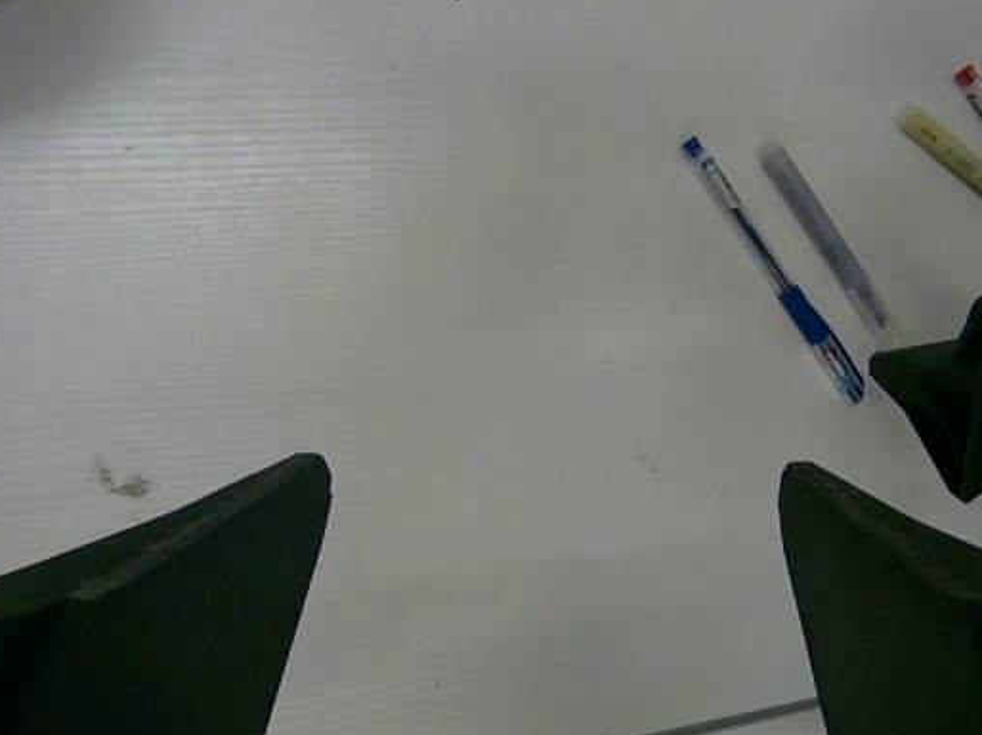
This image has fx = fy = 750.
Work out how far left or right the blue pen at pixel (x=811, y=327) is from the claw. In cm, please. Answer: right by 11.5
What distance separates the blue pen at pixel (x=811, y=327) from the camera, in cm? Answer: 35.1
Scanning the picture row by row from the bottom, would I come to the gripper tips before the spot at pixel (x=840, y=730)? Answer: no
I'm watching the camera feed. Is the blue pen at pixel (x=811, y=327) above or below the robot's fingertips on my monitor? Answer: above
